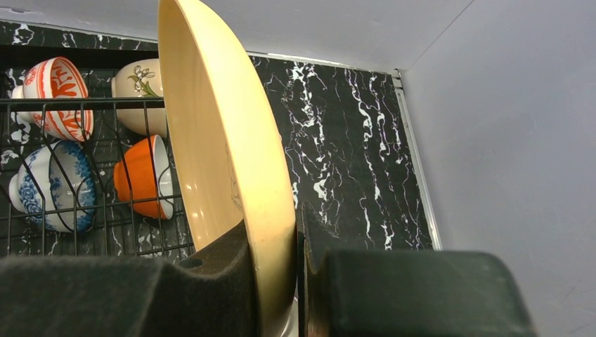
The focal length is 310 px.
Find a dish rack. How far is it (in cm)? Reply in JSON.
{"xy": [125, 234], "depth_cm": 44.4}
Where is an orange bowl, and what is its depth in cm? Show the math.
Location: (147, 185)
Edge pixels: (137, 143), (147, 216)
Apparent size = √((147 - 137)² + (216 - 143)²) = 74 px
Physical size ≈ 9.8 cm
Depth = focal length · physical size / apparent size = 310 · 9.8 / 74 = 41.1 cm
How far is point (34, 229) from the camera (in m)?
0.408
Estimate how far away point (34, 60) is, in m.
0.451
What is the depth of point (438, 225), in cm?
66.1
